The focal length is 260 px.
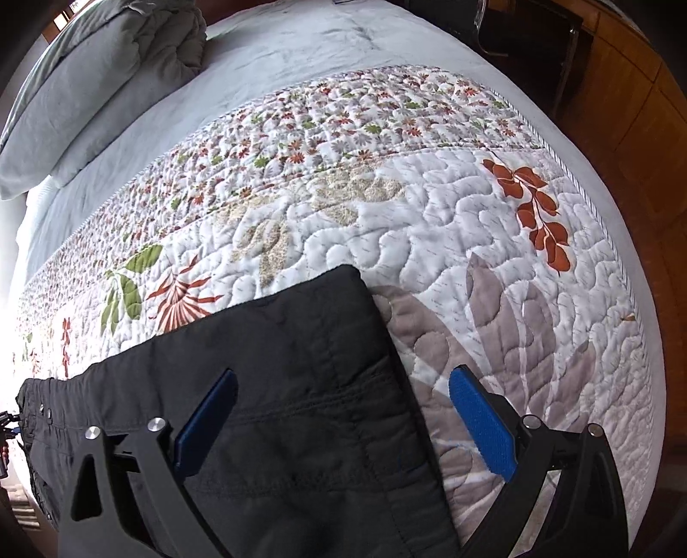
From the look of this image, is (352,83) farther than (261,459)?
Yes

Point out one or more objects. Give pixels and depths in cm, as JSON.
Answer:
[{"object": "quilt", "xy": [472, 223], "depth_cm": 14.5}, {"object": "pants", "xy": [301, 370], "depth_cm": 12.8}]

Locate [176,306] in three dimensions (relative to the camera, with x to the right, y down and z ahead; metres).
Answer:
(-0.128, 0.009, 0.174)

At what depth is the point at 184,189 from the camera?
0.216m

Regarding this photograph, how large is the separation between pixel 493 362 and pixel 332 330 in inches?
3.36

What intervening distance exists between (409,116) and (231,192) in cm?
16.4

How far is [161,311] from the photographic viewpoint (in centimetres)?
17.6

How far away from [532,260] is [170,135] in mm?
453

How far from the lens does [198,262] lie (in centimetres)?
18.1

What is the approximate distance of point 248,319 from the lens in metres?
0.144

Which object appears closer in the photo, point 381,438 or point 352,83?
point 381,438

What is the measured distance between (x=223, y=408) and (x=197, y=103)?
0.448 meters

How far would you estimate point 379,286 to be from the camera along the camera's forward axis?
14.4cm

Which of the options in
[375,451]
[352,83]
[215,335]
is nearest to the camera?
[375,451]

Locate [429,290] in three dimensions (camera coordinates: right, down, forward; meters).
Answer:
(0.046, -0.002, 0.138)

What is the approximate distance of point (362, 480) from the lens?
104 millimetres

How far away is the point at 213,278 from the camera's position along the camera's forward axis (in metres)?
0.172

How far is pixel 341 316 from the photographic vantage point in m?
0.131
